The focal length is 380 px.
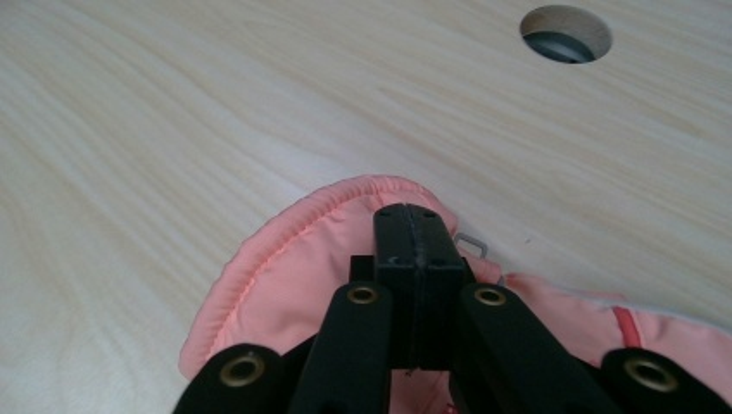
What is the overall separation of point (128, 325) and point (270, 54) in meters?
0.154

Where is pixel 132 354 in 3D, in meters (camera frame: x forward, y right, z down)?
(0.142, -0.089, 0.057)

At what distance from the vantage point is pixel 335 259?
11.3cm

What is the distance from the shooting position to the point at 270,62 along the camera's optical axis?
209 millimetres

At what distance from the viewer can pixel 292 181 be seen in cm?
17.3

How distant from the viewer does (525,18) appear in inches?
8.48

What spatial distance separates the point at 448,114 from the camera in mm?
186

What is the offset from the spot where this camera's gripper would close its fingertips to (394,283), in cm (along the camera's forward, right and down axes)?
(-3.6, -0.3, 0.9)

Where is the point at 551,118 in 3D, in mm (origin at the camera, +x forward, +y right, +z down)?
(181, 90, -43)

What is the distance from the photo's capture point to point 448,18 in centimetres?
21.7

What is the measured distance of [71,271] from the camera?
15.9 cm

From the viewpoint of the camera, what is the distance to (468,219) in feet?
0.523

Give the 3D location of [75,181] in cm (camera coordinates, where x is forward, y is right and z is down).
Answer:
(18.0, -14.0, -1.2)

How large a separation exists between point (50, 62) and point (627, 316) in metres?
0.309

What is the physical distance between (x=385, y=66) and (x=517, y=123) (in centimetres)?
7.5

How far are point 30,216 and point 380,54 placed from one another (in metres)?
0.189

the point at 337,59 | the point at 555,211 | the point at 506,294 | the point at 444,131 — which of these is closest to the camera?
the point at 506,294

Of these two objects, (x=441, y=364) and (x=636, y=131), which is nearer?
(x=441, y=364)

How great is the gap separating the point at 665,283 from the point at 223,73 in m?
0.230

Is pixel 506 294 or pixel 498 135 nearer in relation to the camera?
pixel 506 294

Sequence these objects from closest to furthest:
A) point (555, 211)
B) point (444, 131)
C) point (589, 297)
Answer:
point (589, 297)
point (555, 211)
point (444, 131)

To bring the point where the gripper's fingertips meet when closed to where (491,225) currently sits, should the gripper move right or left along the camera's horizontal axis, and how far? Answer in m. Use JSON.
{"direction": "right", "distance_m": 0.044}

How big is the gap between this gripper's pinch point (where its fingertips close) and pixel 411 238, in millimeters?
25

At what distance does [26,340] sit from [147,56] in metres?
0.159

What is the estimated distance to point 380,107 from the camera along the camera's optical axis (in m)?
0.190

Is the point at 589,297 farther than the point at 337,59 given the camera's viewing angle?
No

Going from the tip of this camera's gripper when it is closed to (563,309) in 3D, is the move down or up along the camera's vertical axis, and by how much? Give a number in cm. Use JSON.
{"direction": "down", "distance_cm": 2.5}
